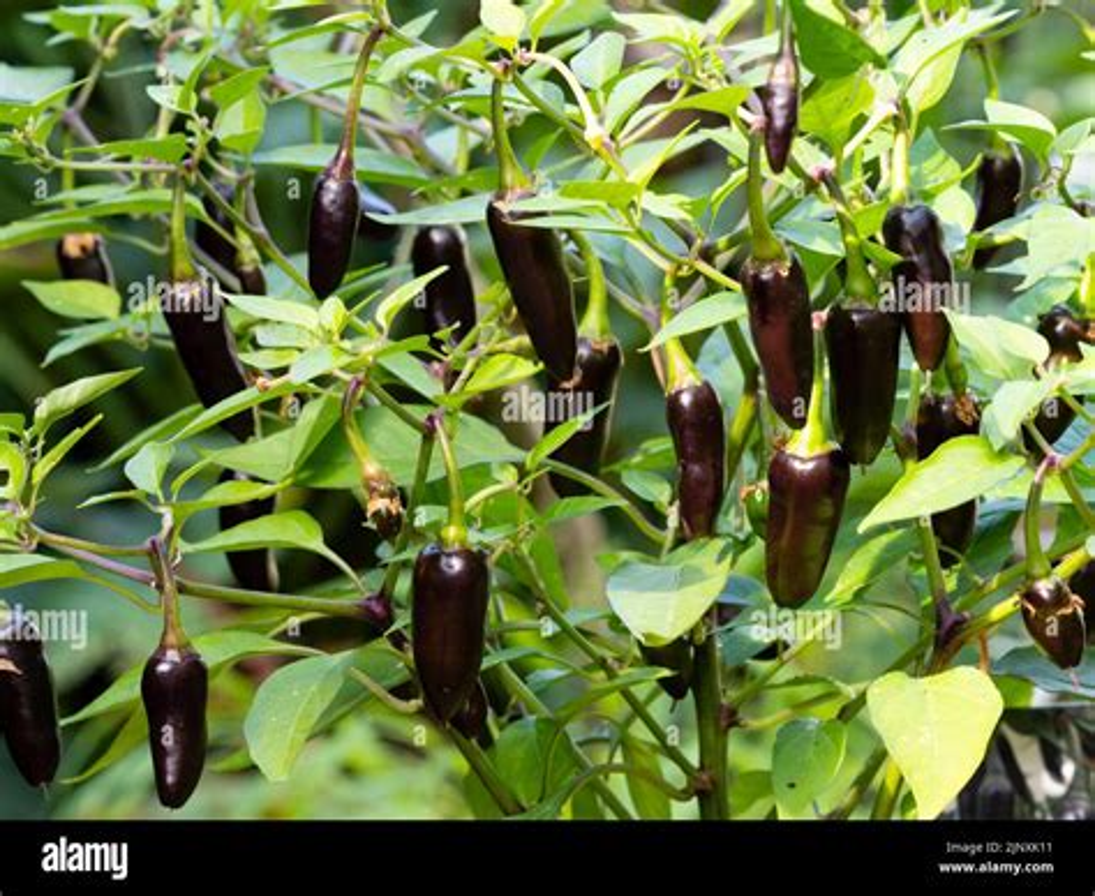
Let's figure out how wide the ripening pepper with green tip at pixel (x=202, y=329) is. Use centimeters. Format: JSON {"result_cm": 1.8}
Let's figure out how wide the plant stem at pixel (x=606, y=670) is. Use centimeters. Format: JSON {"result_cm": 0.3}
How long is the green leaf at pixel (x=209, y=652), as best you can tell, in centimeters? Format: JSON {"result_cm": 7.7}
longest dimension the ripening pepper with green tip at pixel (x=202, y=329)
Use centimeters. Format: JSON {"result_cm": 8.2}
